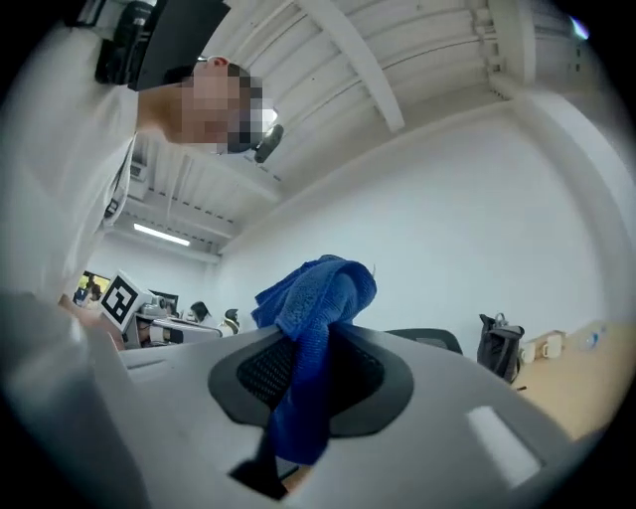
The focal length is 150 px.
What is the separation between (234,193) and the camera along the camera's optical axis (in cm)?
209.5

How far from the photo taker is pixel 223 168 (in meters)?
1.38

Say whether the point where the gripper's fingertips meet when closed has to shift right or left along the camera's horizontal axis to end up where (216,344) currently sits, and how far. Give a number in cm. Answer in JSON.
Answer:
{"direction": "left", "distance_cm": 4.4}

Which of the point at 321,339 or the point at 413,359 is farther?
the point at 321,339

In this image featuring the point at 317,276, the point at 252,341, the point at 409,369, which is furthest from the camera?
the point at 317,276

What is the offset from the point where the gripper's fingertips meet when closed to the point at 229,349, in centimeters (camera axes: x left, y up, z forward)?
(3.6, 0.6, -4.9)

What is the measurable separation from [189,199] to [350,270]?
3.11m

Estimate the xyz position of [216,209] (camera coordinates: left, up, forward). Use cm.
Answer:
(188.7, 77.4, 239.5)

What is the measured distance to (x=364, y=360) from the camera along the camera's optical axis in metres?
0.06

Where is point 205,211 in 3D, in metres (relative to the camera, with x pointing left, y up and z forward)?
(2.143, 0.757, 2.390)

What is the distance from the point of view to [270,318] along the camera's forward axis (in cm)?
10.5

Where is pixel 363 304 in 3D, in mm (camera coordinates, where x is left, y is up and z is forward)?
(-35, -42, 112)

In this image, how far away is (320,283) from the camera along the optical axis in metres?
0.10

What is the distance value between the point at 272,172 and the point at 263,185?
0.27 meters

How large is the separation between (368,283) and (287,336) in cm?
7.0

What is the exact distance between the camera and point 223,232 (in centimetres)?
267.9

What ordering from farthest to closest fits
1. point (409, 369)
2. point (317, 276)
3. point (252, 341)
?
point (317, 276), point (252, 341), point (409, 369)

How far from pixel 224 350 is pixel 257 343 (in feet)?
0.06

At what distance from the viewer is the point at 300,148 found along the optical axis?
154.3 cm

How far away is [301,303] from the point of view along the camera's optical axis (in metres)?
0.09

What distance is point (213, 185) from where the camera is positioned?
1882 mm

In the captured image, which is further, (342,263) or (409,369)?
(342,263)

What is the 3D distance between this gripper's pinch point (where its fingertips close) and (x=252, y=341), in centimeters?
4.8

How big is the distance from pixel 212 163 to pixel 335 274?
1.93 meters

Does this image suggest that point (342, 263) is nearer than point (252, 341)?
No

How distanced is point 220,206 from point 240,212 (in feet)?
1.28
